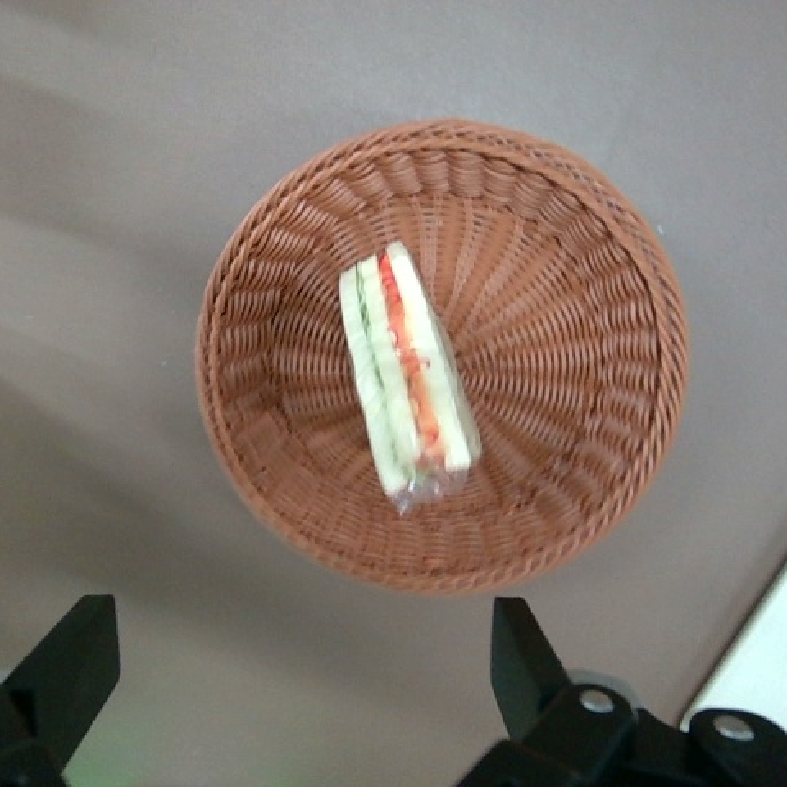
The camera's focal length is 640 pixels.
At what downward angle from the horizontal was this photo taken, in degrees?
73
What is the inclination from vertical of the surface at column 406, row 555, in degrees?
33
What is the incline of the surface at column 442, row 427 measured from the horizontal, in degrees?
38
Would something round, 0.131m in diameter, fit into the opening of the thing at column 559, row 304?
Yes
